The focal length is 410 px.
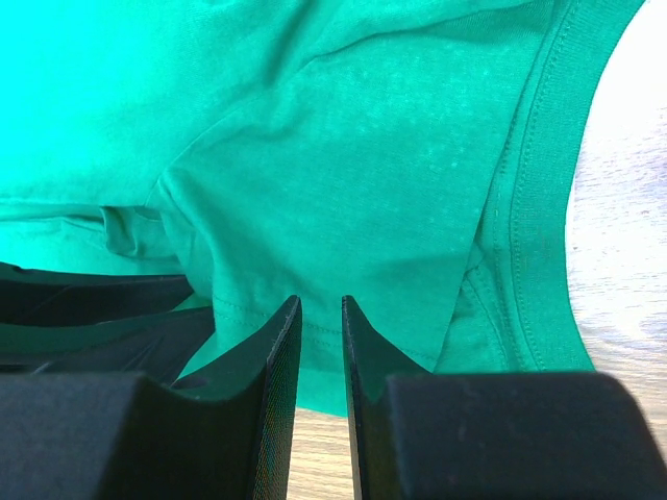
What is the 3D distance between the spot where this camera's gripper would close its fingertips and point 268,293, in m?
0.05

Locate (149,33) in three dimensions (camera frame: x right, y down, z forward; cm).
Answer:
(-9.1, -10.6, 19.7)

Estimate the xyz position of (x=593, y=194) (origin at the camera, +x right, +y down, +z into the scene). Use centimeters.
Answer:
(9.9, -2.2, 15.5)

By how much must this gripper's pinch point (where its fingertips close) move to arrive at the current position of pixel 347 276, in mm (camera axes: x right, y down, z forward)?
(11, -8, 48)

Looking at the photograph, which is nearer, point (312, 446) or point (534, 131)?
point (534, 131)

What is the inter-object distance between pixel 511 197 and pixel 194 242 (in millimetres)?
156

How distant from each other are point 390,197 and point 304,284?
6.2cm

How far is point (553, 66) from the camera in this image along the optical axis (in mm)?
146

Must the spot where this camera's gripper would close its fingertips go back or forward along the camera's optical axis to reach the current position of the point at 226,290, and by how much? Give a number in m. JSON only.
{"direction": "forward", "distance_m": 0.038}

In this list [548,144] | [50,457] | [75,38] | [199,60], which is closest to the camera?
[50,457]

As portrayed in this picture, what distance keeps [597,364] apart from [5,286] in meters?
0.25

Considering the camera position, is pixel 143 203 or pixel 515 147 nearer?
pixel 515 147

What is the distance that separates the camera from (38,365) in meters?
0.14

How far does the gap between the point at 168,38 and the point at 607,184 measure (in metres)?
0.20

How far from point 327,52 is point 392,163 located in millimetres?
53

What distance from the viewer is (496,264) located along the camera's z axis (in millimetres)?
171

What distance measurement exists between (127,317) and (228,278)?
0.224ft

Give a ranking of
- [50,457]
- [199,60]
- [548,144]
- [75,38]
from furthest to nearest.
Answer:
[75,38] → [199,60] → [548,144] → [50,457]

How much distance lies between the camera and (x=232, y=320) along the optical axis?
186mm

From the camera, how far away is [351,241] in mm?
191

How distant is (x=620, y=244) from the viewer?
15.7cm

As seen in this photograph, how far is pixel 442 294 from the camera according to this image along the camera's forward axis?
0.18 m

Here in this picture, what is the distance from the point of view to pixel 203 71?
0.19m

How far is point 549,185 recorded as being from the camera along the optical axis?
6.15 inches

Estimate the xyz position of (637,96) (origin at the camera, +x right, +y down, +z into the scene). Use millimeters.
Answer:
(106, -55, 142)

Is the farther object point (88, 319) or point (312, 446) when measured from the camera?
point (312, 446)

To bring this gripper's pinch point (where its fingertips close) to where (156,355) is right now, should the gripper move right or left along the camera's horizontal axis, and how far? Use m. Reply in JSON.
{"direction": "left", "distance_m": 0.077}
